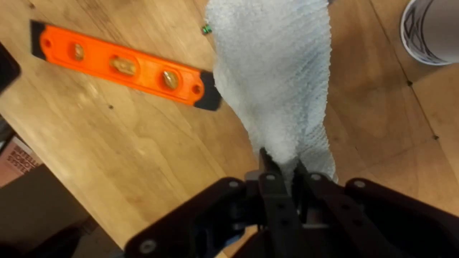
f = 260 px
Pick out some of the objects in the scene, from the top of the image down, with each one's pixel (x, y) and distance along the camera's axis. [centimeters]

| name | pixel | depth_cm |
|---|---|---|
| small green object | [206, 29] | 27.6 |
| white patterned cup | [429, 29] | 21.8 |
| orange spirit level | [137, 70] | 29.5 |
| cardboard box | [17, 159] | 79.6 |

